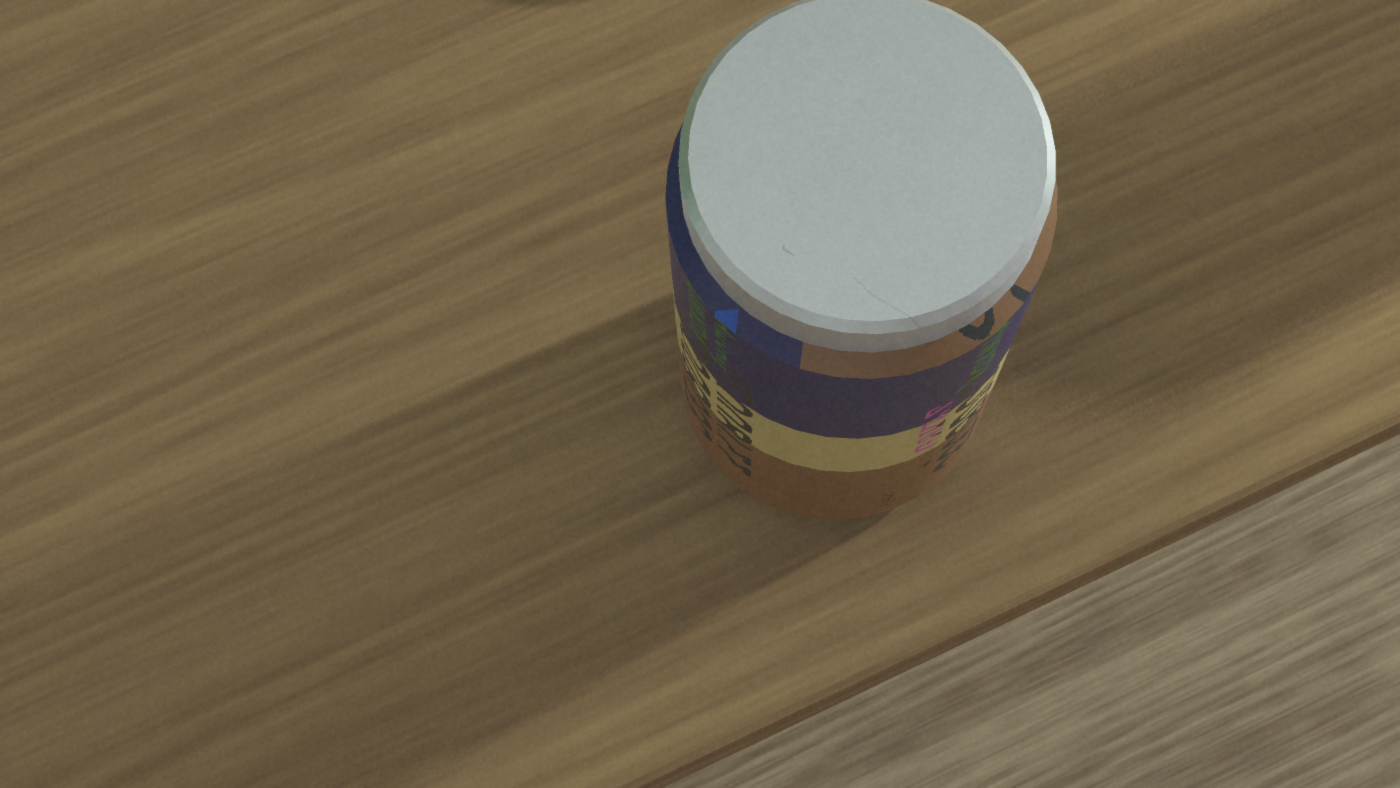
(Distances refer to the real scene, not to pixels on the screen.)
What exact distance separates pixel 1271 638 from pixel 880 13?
1.099m

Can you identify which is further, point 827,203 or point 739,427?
point 739,427

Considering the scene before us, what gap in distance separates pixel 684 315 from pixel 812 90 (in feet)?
0.213

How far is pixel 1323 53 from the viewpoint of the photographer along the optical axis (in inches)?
21.53

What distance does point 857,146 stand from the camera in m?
0.381

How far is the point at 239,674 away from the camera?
1.628 ft

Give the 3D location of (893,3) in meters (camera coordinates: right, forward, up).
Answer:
(0.040, 0.391, 0.081)

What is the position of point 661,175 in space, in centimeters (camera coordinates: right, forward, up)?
(-1.1, 53.8, 6.3)

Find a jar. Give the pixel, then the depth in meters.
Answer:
[853, 247], 0.374 meters

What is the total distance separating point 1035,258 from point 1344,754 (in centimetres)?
108.6

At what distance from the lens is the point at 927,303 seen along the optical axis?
0.370 metres

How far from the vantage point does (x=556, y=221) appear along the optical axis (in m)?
0.535

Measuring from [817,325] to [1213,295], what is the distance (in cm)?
19.5

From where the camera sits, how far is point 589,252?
53.1 cm

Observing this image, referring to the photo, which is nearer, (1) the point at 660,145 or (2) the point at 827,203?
(2) the point at 827,203

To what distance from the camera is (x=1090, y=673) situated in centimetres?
138.1

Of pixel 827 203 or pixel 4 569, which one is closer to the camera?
pixel 827 203

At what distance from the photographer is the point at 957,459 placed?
1.645ft
